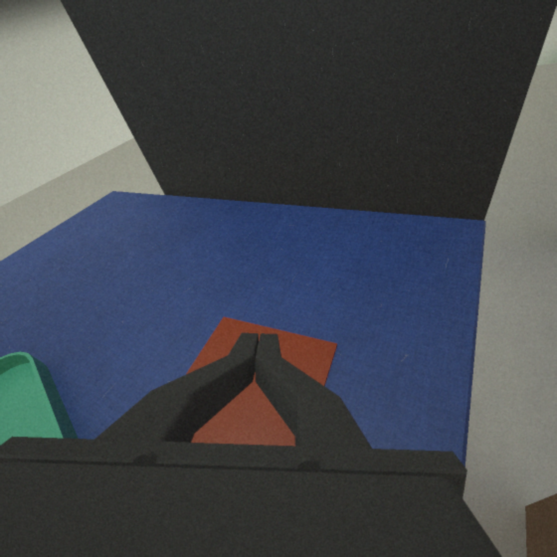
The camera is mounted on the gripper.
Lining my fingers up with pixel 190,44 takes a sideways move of 11 centimetres left.
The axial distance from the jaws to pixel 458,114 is 18 centimetres.
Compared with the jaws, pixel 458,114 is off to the right.
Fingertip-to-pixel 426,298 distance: 14 centimetres.
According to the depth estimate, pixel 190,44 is 38 centimetres from the camera.
